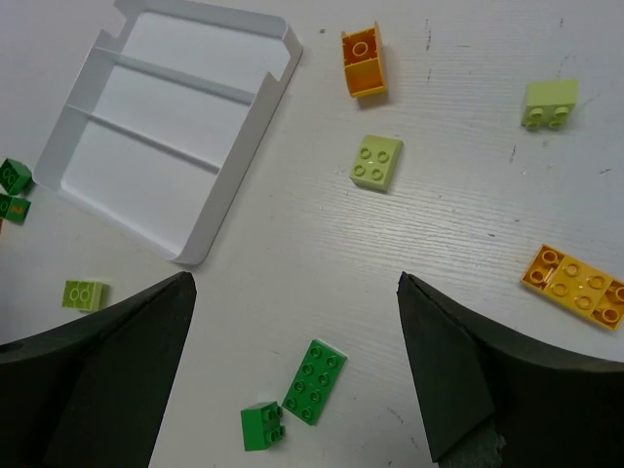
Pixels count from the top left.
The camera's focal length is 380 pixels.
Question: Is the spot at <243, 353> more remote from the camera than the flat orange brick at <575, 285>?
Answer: yes

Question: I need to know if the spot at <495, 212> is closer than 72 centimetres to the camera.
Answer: yes

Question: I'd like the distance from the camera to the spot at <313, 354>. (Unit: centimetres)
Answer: Its depth is about 32.5 centimetres.

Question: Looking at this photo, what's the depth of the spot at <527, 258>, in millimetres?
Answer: Close to 289 millimetres.

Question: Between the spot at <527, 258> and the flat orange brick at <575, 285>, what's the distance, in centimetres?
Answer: 3.8 centimetres or so.

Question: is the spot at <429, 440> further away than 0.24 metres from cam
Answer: no

